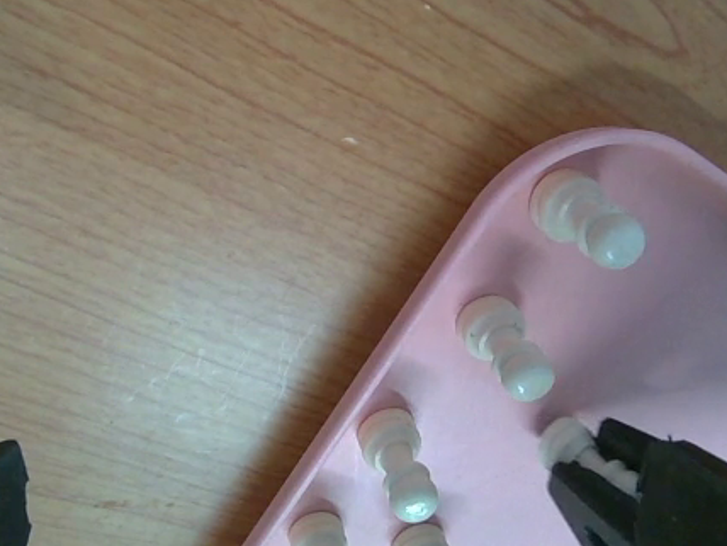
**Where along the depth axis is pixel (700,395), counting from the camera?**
19.9cm

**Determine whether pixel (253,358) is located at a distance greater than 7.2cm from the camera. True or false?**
true

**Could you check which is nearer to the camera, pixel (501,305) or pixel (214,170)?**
pixel (214,170)

